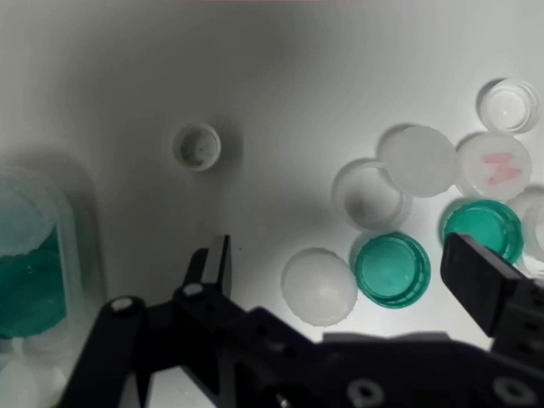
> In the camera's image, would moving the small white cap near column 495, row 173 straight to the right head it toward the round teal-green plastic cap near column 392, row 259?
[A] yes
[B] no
B
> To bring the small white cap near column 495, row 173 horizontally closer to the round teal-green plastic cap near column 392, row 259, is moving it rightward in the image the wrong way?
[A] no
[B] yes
B
